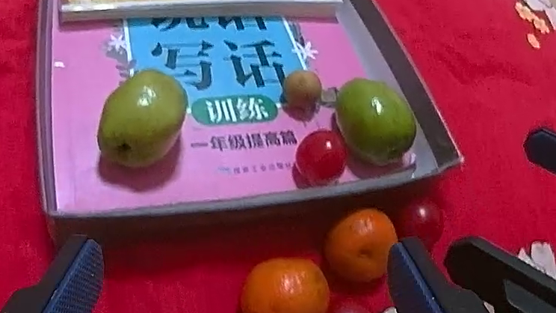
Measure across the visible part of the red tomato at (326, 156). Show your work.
Real size ≈ 2.8 cm
Opposite edges: (294, 160), (346, 155)
Size in the image = sqrt((346 - 294)^2 + (160 - 155)^2) = 52 px
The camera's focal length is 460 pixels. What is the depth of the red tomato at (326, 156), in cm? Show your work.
Distance = focal length * real size / size in the image = 460 * 2.8 / 52 = 24.8 cm
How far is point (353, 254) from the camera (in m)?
0.217
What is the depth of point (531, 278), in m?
0.112
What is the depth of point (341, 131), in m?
0.263
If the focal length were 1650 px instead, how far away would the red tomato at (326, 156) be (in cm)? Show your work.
Distance = focal length * real size / size in the image = 1650 * 2.8 / 52 = 88.8 cm
